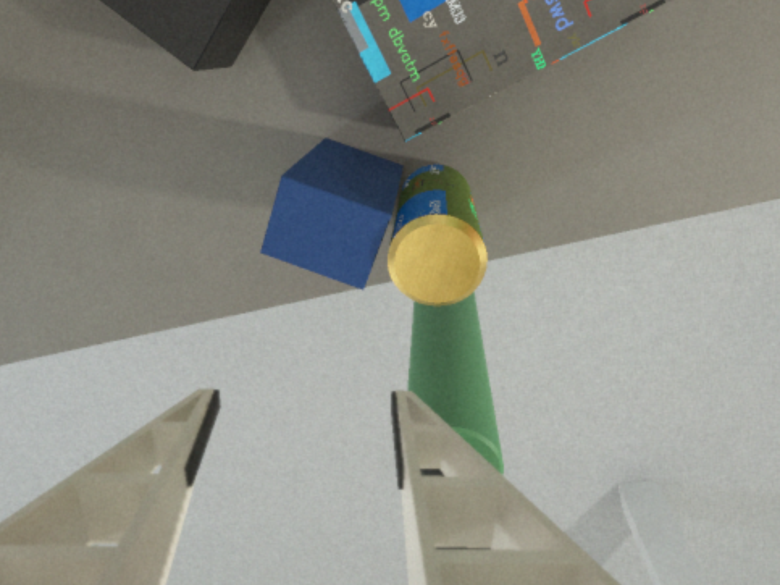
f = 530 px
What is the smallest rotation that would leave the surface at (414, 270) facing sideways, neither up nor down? 90°.
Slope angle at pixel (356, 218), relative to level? 0°.
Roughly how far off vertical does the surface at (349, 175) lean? 0°.
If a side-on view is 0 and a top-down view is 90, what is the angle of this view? 64°.
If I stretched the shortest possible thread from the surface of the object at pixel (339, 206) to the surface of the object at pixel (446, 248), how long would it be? 5 mm.
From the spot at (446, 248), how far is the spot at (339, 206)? 60 mm.
